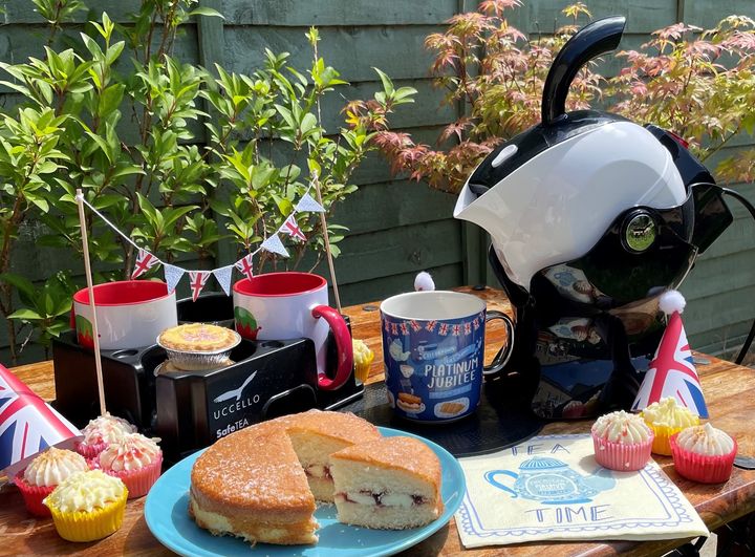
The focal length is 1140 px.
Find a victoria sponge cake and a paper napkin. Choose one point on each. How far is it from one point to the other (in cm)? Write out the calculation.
Victoria sponge cake: at (273, 475), depth ≈ 83.7 cm
Paper napkin: at (567, 498), depth ≈ 86.5 cm
Gap across the image ≈ 22.2 cm
Depth gap = 86.5 − 83.7 = 2.8 cm
Straight-line distance = √(gap across the image² + depth gap²) = √(22.2² + 2.8²) = 22.4 cm
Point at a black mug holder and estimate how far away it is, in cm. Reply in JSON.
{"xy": [195, 392], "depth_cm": 92.0}
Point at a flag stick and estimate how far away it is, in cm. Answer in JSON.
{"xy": [91, 299], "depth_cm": 91.8}
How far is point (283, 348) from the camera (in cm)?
97.9
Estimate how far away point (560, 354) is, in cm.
99.8
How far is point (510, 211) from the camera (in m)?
0.970
